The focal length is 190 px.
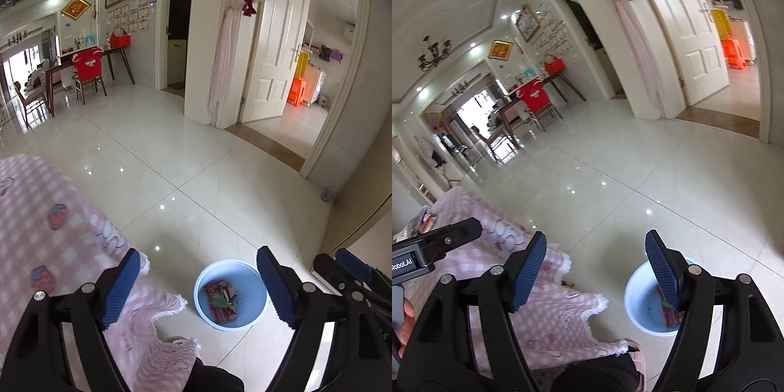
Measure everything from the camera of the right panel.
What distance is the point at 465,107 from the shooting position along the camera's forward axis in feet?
13.583

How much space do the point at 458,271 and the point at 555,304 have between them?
23.6 centimetres

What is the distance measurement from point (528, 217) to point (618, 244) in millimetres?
798

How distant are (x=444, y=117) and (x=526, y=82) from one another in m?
2.783

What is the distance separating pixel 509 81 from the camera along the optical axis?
3558 millimetres

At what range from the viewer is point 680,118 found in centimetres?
138.5

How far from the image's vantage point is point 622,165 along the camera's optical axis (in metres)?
1.317

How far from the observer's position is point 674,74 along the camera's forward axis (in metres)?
1.210

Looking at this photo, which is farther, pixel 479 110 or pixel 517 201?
pixel 479 110

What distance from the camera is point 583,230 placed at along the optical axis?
3.516 feet

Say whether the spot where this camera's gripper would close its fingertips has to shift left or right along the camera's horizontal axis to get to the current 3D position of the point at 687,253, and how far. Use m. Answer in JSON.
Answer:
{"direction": "right", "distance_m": 0.417}

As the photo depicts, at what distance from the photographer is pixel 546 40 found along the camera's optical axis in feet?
7.515

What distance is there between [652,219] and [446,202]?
34.44 inches

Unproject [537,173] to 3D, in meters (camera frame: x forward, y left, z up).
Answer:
(1.868, 0.527, 0.231)

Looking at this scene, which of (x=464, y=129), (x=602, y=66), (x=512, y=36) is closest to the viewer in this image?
(x=602, y=66)

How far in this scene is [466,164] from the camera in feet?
13.630

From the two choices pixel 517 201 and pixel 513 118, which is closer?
pixel 517 201

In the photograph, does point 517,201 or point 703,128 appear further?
point 517,201

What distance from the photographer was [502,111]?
2.481 m

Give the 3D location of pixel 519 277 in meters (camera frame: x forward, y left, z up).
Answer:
(0.074, 0.031, -0.037)

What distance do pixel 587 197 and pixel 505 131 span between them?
251.8 centimetres

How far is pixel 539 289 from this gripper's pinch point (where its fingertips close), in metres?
0.242

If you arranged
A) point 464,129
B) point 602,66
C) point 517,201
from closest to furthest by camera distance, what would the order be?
point 517,201
point 602,66
point 464,129

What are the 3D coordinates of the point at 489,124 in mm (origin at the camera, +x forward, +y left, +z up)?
(4628, 2908, 2055)

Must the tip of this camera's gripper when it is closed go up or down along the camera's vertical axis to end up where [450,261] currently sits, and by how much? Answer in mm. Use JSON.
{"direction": "down", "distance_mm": 66}

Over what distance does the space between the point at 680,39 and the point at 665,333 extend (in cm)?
189.4

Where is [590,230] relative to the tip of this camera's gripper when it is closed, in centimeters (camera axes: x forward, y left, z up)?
(92.0, -0.7, -16.4)
